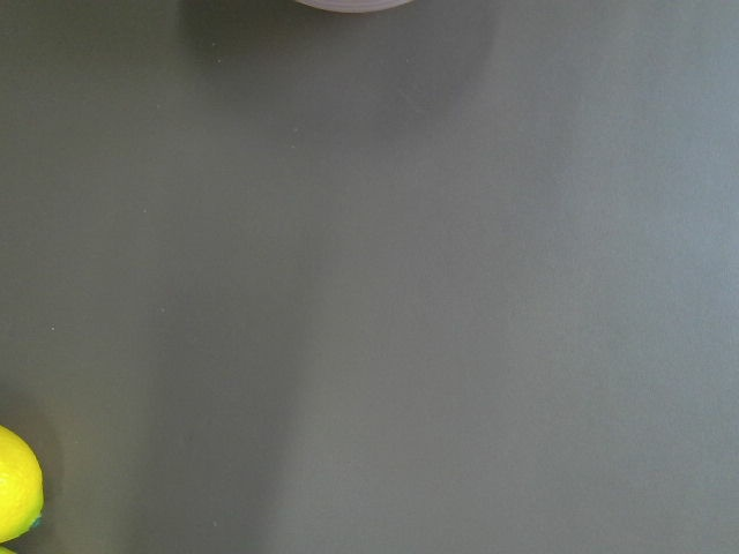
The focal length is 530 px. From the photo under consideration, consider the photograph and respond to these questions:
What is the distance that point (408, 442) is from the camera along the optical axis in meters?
0.341

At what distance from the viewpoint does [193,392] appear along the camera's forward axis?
34.3 centimetres

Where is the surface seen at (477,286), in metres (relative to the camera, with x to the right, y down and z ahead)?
(0.068, 0.007, 0.343)

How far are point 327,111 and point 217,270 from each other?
12.6cm

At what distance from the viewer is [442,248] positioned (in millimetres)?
344

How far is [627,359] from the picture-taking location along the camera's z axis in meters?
0.341

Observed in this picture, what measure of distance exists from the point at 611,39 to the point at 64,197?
37.1cm

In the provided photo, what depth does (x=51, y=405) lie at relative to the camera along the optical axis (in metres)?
0.343

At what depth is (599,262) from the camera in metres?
0.343

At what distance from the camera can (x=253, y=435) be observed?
34.2 centimetres

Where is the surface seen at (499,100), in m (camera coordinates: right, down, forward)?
(0.083, -0.113, 0.347)

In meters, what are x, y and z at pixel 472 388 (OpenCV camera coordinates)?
(0.065, 0.072, 0.342)

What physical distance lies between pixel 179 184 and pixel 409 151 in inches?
5.93

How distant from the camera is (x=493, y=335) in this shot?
342mm

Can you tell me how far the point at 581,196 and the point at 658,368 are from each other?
0.121 metres

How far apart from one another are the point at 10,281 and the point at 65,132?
0.103 metres

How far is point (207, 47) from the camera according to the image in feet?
1.146

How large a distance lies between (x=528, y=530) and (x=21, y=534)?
1.065 ft
